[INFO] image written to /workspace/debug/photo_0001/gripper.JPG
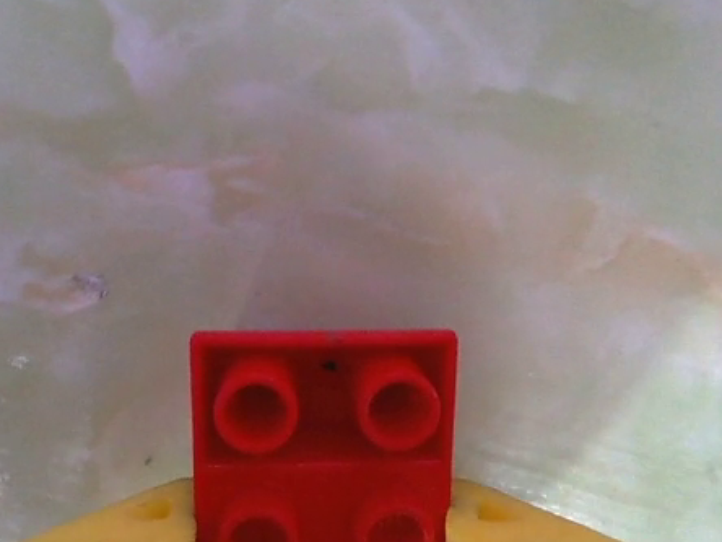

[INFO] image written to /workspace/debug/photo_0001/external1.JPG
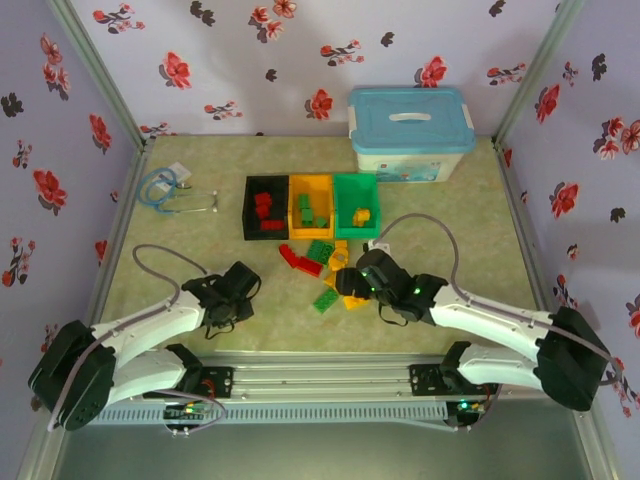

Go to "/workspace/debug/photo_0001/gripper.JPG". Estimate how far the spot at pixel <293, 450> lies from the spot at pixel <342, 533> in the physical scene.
0.012 m
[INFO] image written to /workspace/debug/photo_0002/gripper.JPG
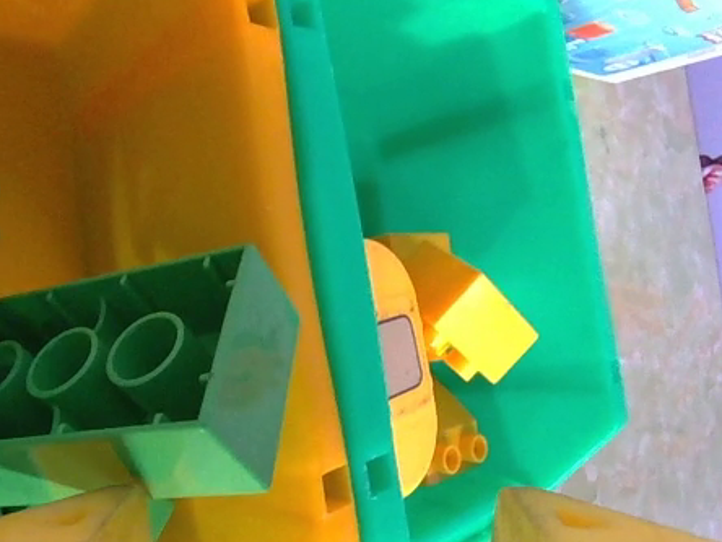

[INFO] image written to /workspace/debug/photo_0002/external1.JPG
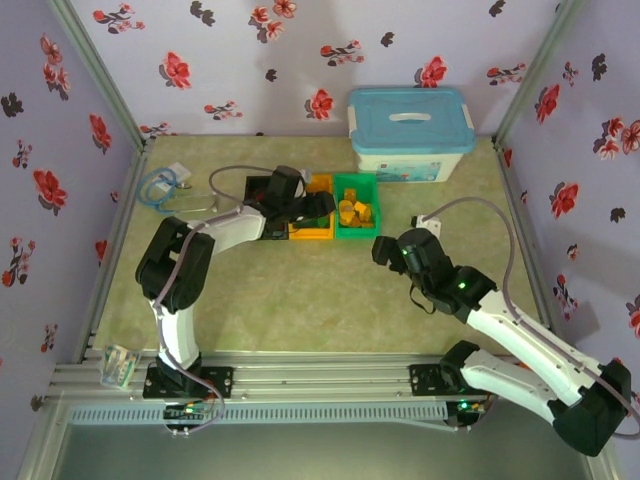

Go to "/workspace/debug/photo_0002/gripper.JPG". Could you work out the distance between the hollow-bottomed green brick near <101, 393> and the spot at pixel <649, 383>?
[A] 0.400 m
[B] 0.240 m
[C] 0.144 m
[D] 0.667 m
A
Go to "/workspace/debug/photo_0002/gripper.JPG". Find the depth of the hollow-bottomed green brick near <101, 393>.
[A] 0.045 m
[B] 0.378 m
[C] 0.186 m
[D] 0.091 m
D
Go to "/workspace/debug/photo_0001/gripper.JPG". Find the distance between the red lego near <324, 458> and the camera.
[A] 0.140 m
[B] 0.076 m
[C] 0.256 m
B
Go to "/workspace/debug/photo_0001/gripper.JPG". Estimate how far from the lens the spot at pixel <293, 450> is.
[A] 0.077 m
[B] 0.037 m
A
